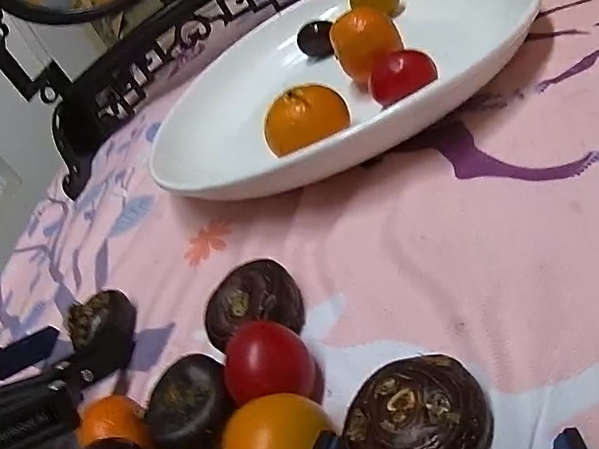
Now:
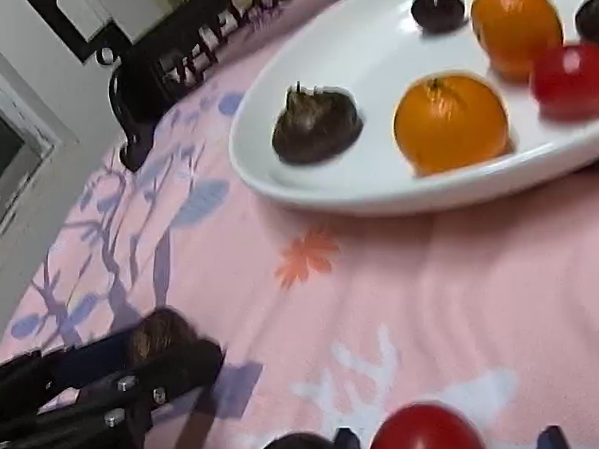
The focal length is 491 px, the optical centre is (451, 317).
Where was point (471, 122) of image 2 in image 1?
[315, 117]
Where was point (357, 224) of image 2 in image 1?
[245, 212]
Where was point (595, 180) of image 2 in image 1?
[417, 153]
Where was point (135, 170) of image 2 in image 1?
[76, 197]
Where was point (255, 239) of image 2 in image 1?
[171, 234]
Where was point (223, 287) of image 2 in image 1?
[146, 274]
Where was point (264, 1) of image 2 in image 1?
[184, 40]
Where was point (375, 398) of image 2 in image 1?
hidden
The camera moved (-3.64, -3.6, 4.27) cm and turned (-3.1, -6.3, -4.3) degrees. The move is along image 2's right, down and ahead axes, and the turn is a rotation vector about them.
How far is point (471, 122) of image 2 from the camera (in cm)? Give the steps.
Same point in image 1: (315, 117)
Lens distortion: too large to triangulate
Depth ~ 15.4 cm
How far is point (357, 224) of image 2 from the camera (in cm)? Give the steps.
Same point in image 1: (245, 212)
Lens distortion: too large to triangulate
Depth ~ 19.7 cm
